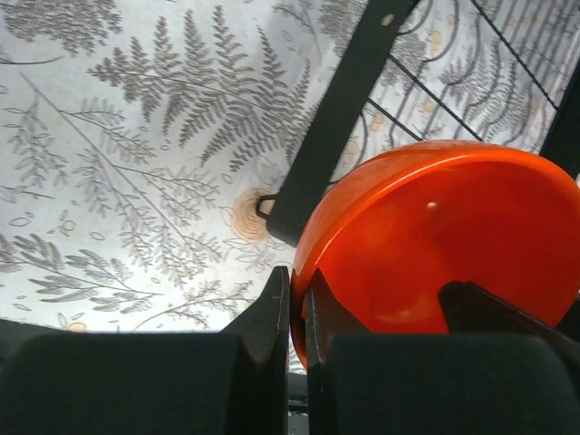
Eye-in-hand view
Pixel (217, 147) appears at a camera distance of 26.7 centimetres.
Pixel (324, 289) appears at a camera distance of 11.4 centimetres.
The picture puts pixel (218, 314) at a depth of 29.3 centimetres.
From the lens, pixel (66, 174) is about 22.8 centimetres away.
